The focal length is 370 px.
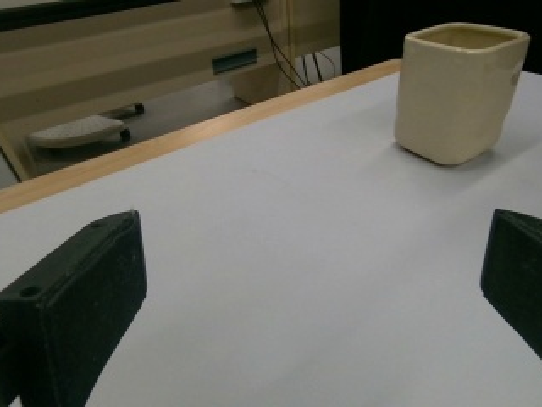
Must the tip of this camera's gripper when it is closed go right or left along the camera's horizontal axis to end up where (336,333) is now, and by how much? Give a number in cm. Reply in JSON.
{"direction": "right", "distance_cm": 2.8}

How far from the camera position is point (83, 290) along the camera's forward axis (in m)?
0.068

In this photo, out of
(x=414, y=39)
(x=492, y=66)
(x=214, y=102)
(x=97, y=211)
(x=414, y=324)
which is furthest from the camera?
(x=214, y=102)

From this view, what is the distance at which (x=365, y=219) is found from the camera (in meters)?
0.294

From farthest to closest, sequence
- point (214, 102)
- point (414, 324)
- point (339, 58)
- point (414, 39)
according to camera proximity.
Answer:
point (214, 102) → point (339, 58) → point (414, 39) → point (414, 324)

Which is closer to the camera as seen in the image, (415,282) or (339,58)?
(415,282)

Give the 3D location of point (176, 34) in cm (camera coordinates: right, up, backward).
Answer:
(-33.5, 60.1, -130.9)

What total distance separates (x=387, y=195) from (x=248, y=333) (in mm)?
172

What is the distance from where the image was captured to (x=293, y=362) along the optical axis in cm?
20.3

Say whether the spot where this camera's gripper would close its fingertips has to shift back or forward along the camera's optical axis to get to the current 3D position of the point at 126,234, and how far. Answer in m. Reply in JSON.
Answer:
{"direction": "back", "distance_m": 0.029}

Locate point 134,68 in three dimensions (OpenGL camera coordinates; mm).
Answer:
(-478, 473, -1288)

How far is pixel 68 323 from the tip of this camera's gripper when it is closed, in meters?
0.069

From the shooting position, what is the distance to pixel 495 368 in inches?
7.47

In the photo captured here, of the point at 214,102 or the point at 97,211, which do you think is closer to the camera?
the point at 97,211

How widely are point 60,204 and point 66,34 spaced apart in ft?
3.384

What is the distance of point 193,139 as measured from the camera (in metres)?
0.479

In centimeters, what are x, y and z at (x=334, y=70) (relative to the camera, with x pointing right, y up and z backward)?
(32.4, 67.8, -187.0)

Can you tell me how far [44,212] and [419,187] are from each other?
1.114 ft

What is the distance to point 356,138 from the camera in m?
0.403

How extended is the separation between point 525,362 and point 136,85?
1387 millimetres

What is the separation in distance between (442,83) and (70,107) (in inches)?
49.95

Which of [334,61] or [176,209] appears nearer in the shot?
[176,209]

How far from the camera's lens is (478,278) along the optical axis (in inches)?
9.33

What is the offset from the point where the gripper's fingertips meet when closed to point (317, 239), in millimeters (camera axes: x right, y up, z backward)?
(25, -20, -167)

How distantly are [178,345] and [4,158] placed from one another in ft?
4.203

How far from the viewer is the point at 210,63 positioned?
1.435 meters

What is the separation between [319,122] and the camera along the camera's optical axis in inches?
17.42
